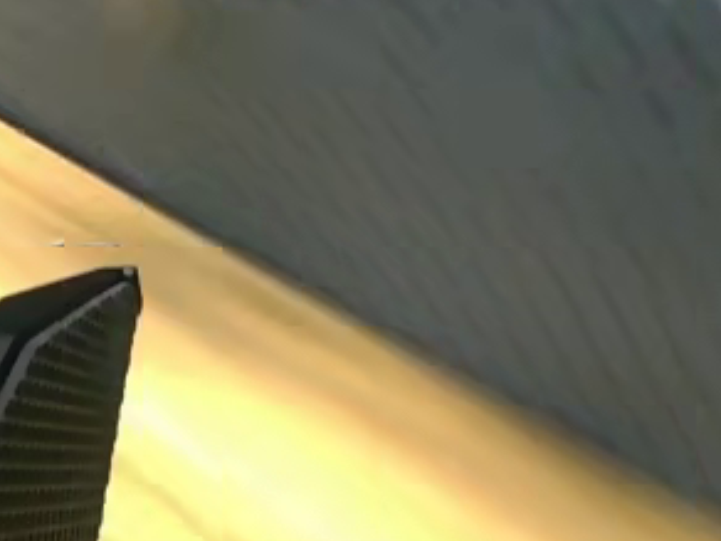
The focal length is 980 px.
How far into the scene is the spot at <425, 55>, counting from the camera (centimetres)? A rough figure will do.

Approximately 32 centimetres.

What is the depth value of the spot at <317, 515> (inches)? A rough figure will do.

Roughly 14 inches from the viewpoint.

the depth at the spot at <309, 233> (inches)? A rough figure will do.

Roughly 16 inches from the viewpoint.

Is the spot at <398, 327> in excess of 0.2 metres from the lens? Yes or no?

Yes.

